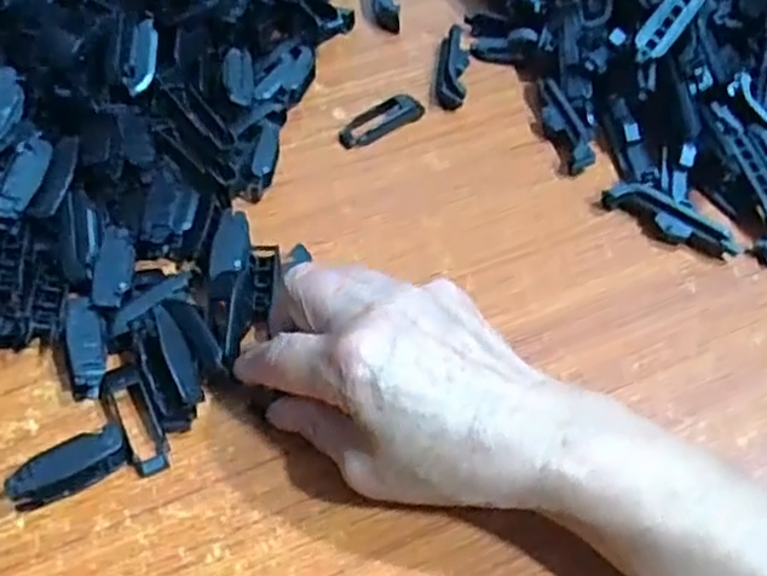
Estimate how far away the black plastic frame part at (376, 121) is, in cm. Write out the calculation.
Opposite edges: (339, 141), (419, 101)
True size ~ 5.4 cm
Apparent size = sqrt((419 - 339)**2 + (141 - 101)**2) = 89 px
Focal length ~ 810 px
Depth = focal length * true size / apparent size = 810 * 5.4 / 89 = 49.1 cm
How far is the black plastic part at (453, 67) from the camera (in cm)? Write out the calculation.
Opposite edges: (456, 24), (447, 110)
True size ~ 5.5 cm
Apparent size = sqrt((456 - 447)**2 + (110 - 24)**2) = 86 px
Depth = focal length * true size / apparent size = 810 * 5.5 / 86 = 51.8 cm
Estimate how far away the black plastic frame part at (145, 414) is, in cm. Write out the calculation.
Opposite edges: (111, 369), (156, 474)
True size ~ 5.1 cm
Apparent size = sqrt((156 - 111)**2 + (474 - 369)**2) = 114 px
Depth = focal length * true size / apparent size = 810 * 5.1 / 114 = 36.2 cm
